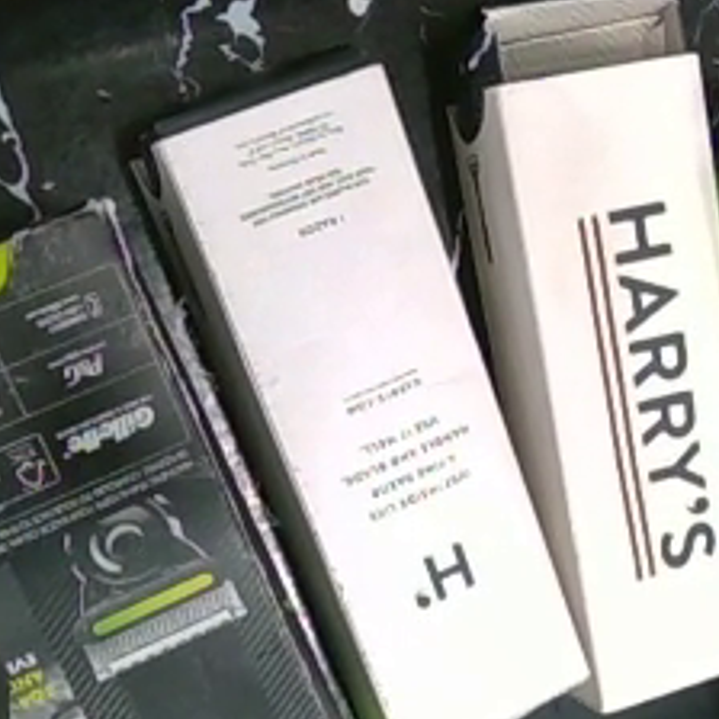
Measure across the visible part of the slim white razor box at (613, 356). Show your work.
Actual span ~ 18.0 cm
Edge pixels: (563, 2), (662, 695)
Span in the image = sqrt((662 - 563)**2 + (695 - 2)**2) = 700 px
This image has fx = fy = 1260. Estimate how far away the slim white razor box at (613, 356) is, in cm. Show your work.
Depth = focal length * actual span / span in the image = 1260 * 18.0 / 700 = 32.4 cm
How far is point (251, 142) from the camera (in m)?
0.28
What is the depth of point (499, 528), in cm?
31.5
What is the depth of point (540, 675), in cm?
32.5
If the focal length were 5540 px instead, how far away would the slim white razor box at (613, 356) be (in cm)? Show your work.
Depth = focal length * actual span / span in the image = 5540 * 18.0 / 700 = 142.5 cm
